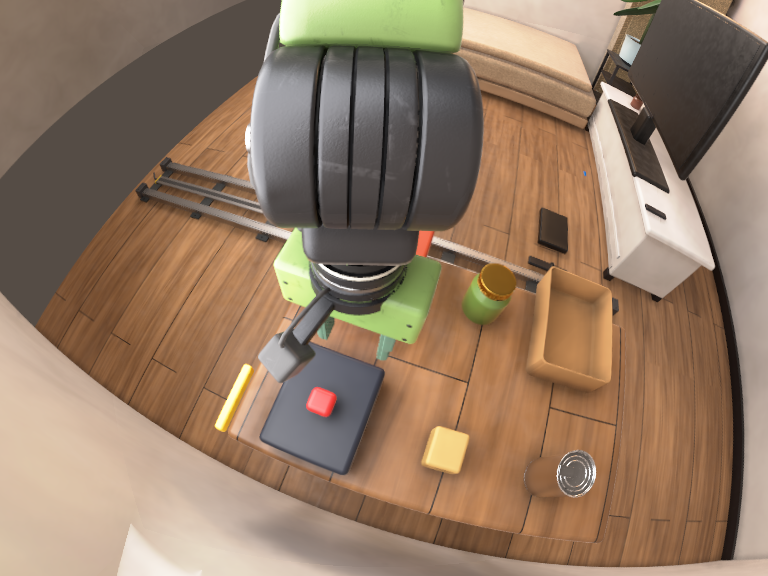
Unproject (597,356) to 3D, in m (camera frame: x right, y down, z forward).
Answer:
(0.359, 0.115, 0.517)

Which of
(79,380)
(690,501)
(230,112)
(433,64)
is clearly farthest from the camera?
(230,112)

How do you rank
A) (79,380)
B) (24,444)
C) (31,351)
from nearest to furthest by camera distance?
(24,444) < (31,351) < (79,380)

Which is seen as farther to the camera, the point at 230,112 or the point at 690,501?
the point at 230,112

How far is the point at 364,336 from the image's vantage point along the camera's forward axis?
0.53 m

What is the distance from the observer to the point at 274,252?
60.06 inches

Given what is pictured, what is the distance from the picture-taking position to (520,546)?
980 millimetres

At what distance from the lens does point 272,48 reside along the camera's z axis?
14.1 cm

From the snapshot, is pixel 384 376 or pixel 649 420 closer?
pixel 384 376

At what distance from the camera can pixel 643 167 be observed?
4.714 feet

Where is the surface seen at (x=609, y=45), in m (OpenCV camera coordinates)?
(2.270, -2.441, 2.478)

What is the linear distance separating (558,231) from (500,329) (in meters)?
1.42

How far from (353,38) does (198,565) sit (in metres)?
0.41

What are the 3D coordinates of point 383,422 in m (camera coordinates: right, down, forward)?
(-0.001, 0.184, 0.464)

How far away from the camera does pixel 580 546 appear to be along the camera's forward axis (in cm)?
96.8

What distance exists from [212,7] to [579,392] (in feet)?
18.14

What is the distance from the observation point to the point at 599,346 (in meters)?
0.52

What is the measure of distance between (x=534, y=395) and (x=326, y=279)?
425mm

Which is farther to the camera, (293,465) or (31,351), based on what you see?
(31,351)

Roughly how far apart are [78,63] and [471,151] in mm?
4173

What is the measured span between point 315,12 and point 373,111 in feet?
0.17

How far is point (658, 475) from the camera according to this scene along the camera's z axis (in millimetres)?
1105

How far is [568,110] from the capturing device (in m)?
2.31
